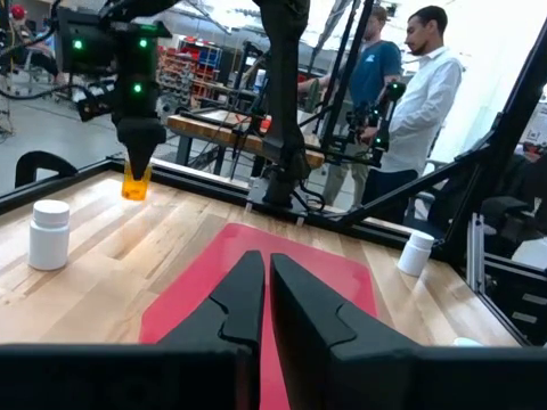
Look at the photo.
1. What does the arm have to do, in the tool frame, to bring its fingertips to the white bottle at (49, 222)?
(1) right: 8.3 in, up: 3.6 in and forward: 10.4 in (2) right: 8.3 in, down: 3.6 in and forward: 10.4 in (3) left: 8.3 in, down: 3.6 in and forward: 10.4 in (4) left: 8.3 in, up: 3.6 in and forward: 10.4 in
(3) left: 8.3 in, down: 3.6 in and forward: 10.4 in
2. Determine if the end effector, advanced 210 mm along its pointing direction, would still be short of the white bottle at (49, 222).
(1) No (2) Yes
(2) Yes
